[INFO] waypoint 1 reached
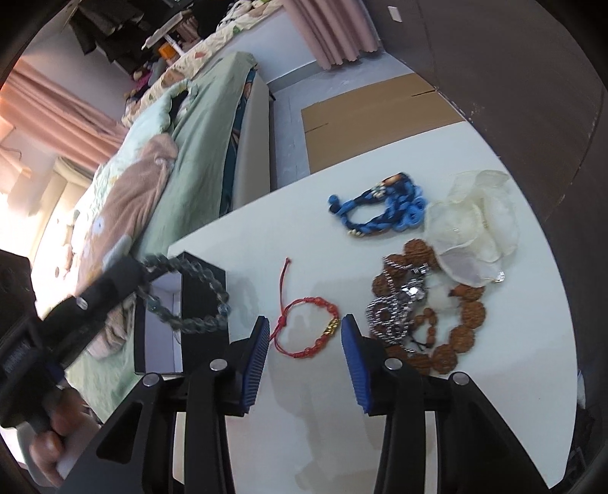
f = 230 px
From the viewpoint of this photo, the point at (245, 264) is 24.0 centimetres away.
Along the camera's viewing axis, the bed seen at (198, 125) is 53.8 centimetres out.
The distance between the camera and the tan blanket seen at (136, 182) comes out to 44.4 centimetres.
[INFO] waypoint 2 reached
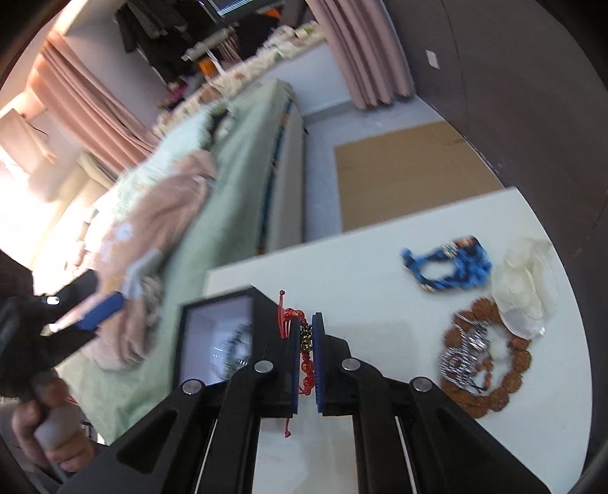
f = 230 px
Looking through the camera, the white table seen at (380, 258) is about 22.9 centimetres away.
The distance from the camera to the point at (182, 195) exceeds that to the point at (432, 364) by 33.7 centimetres.
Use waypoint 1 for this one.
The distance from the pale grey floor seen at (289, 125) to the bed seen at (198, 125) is 66.5 centimetres.
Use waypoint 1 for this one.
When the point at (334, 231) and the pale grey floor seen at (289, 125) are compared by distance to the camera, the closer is the point at (334, 231).
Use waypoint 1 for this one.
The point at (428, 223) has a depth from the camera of 14.7 centimetres.
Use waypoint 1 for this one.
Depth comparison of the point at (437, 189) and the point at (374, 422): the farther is the point at (437, 189).
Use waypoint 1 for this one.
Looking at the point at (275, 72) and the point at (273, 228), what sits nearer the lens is the point at (273, 228).
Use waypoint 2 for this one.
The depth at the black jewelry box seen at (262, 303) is 21.3 centimetres.
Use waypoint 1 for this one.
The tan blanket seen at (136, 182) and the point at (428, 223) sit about 60.5 centimetres from each other.
